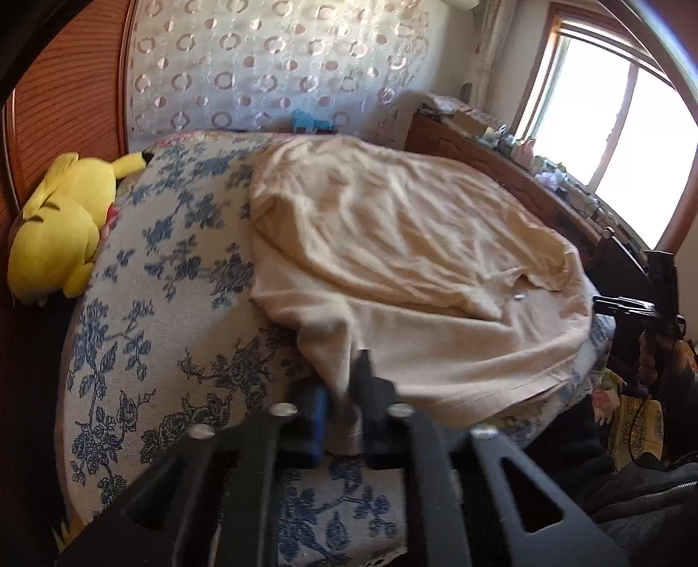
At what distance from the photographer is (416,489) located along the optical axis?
0.047 m

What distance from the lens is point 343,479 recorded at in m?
0.099

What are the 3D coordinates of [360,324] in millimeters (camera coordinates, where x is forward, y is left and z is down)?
(148, -11, 16)

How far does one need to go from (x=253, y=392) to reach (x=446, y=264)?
0.166 m

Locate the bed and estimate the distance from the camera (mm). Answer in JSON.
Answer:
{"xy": [175, 349], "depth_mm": 120}

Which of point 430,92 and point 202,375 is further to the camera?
point 430,92

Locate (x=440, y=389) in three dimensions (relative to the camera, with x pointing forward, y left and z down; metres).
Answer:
(0.125, -0.050, 0.048)

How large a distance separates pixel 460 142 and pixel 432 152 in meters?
0.300

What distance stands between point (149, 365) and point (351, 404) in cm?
10.3

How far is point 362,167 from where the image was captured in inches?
10.96

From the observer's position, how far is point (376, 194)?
0.243 m

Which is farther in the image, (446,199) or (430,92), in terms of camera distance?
(430,92)

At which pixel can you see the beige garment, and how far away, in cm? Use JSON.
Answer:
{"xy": [415, 261], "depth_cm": 19.6}

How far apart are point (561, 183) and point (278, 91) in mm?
1985

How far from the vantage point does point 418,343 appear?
150 mm

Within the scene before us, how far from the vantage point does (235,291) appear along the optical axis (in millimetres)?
155

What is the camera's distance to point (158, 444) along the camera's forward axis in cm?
8.7

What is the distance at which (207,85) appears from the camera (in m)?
1.250

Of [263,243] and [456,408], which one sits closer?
[456,408]
